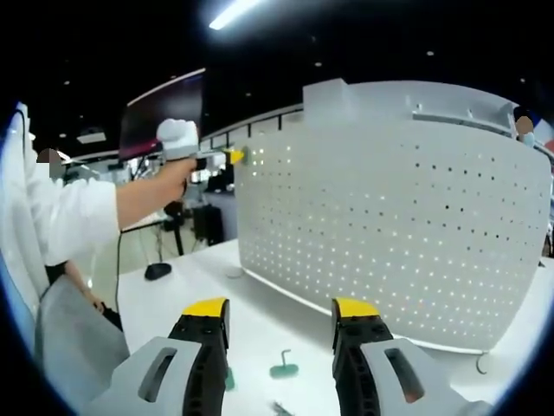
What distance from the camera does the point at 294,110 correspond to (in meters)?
3.461

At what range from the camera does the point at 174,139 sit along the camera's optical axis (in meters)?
0.255

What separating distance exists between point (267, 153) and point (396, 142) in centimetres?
25.9

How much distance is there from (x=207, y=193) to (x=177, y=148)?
2.713 m

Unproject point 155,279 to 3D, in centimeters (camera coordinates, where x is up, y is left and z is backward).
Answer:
(-19.3, 37.0, -42.8)

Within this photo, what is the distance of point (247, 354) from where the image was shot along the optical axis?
0.796 ft

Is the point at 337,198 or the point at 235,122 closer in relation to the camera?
the point at 337,198

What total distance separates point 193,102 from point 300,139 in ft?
1.843

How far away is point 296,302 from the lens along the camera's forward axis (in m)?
0.389

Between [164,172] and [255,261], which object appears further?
[255,261]

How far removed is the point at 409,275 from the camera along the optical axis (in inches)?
8.75

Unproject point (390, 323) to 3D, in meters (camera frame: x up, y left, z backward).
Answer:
(-0.200, -0.202, -0.247)

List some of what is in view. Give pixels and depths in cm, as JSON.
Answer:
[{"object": "white tabletop", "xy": [199, 286], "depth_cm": 43.2}, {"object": "table", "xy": [260, 321], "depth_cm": 32.9}, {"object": "dark screen", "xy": [160, 108], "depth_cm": 59.7}, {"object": "spare hook", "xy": [283, 367], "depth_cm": 21.3}]

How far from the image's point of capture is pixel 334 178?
0.289m

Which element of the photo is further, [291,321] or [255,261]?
[255,261]

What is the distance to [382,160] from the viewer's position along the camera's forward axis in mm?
230

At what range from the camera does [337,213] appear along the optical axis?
29.7cm

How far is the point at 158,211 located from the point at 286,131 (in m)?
0.713
